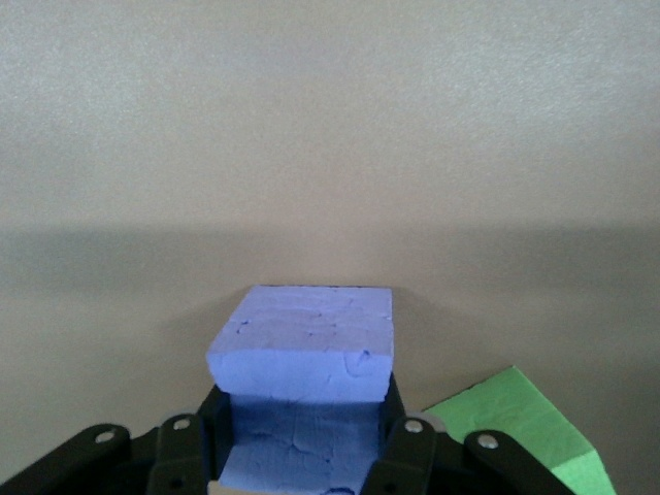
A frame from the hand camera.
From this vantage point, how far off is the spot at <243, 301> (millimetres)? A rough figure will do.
Its depth is about 165 mm.
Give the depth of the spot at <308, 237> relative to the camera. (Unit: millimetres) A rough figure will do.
It's about 180 mm away.
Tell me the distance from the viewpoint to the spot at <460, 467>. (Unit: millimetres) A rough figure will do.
Roughly 104 mm from the viewpoint.
